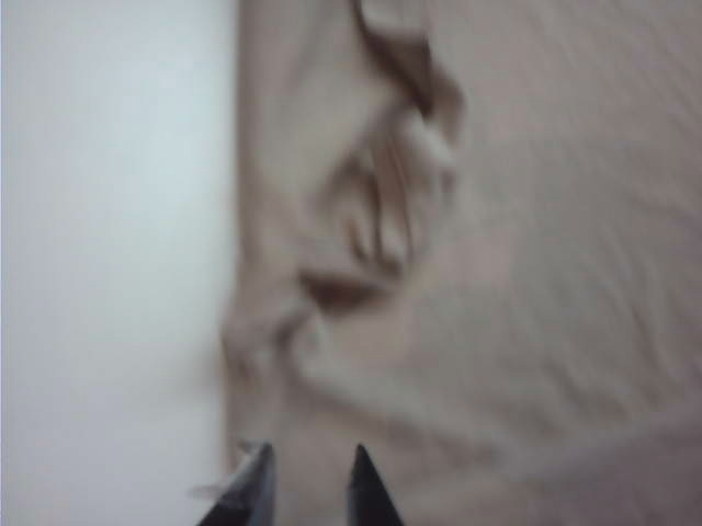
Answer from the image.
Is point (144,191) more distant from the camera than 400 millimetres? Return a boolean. False
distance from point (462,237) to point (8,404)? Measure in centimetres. Around 19.3 centimetres
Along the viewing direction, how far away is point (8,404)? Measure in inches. Around 7.1 inches
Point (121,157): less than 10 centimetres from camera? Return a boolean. False
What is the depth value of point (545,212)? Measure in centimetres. Around 24.7 centimetres
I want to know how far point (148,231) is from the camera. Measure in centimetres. Around 20.2 centimetres
